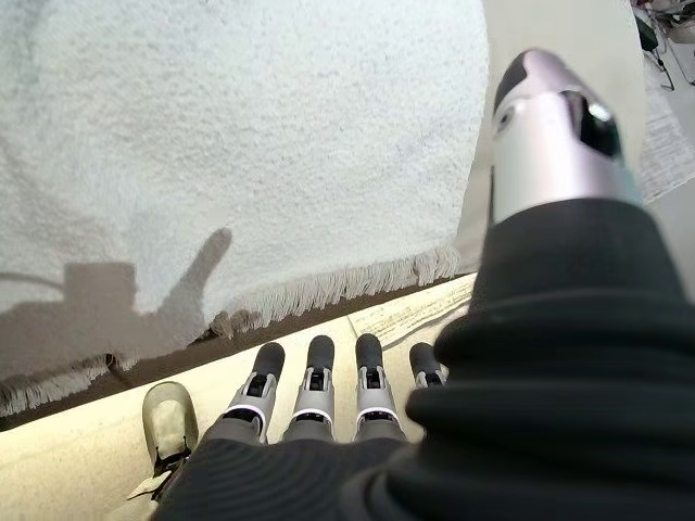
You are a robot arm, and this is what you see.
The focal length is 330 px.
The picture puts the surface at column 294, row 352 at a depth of 629 mm.
